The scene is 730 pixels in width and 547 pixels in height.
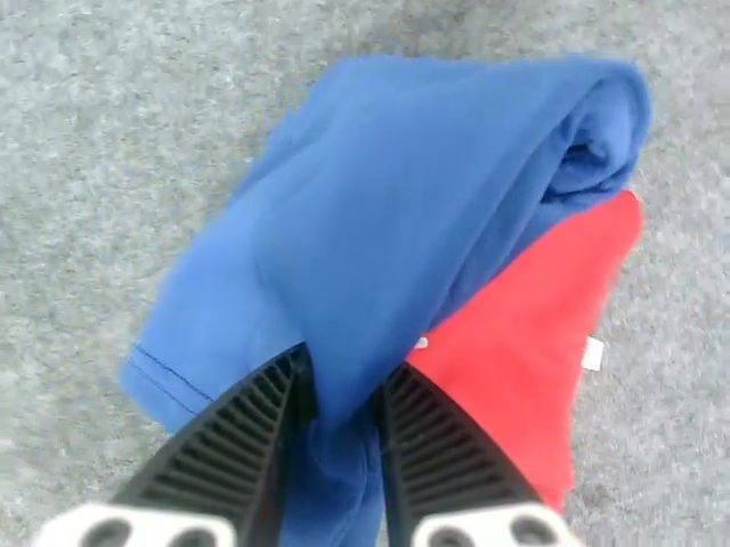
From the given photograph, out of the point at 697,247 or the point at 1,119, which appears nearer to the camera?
the point at 1,119

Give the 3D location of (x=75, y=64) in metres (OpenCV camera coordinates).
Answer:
(-0.140, -0.098, 0.240)

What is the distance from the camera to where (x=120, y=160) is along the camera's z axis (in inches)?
9.52

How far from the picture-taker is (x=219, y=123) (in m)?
0.246

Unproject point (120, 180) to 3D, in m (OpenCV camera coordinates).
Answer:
(-0.120, -0.044, 0.242)

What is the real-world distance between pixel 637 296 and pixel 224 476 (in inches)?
9.49

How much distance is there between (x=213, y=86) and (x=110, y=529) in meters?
0.218

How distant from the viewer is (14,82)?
0.238 m

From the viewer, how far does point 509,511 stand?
77mm

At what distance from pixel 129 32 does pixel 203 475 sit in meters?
0.232

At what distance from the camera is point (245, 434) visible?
0.098 meters

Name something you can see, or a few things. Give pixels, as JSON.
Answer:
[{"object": "blue shirt", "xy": [399, 205]}, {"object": "red shirt", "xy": [525, 331]}]

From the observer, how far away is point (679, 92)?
0.871 ft

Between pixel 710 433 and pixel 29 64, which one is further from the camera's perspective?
pixel 710 433

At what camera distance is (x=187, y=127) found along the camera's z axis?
24.5 centimetres

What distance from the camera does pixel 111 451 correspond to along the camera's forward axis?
0.242 meters

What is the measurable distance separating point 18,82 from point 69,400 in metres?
0.150
